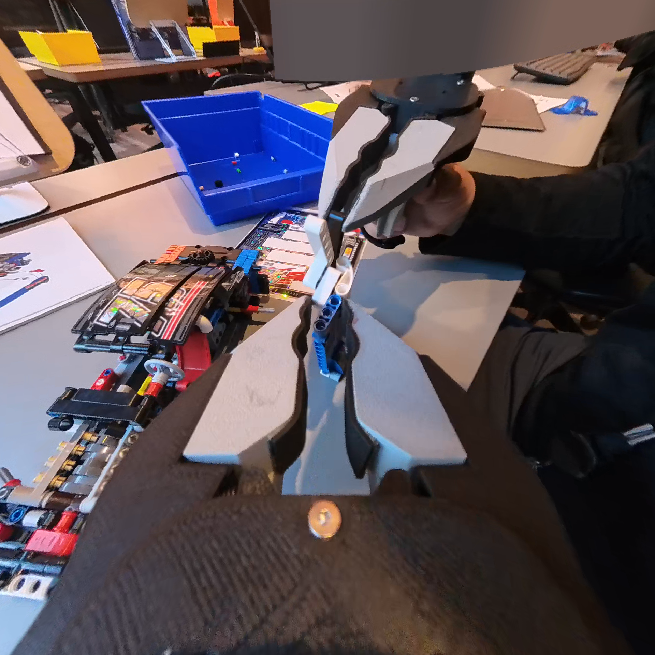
### Could you estimate how far the lego car at (156, 315) is from the camera? (in cm) Reply in plain English.
The camera is 18.0 cm from the lego car at (156, 315).

### How far is the bench at (442, 304) located from the lego car at (156, 315)? (in cm) Reply in plain English.
~25.5 cm

### depth of the bench at (442, 304)
(in cm) Reply in plain English.
28.6 cm.

